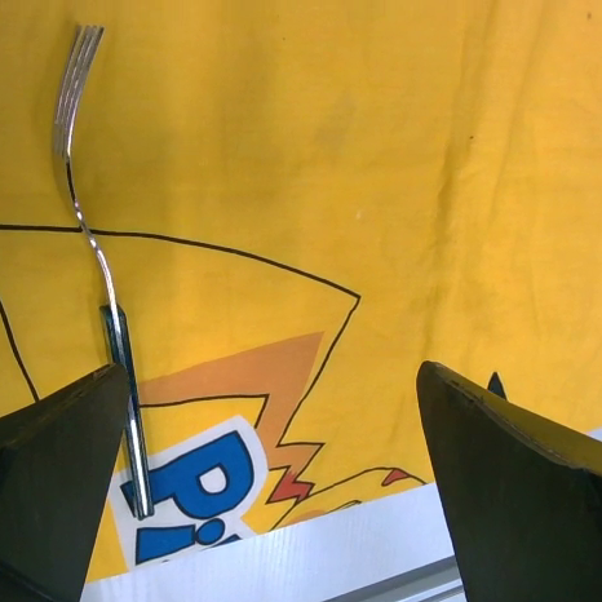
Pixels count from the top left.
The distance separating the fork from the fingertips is thirteen centimetres.
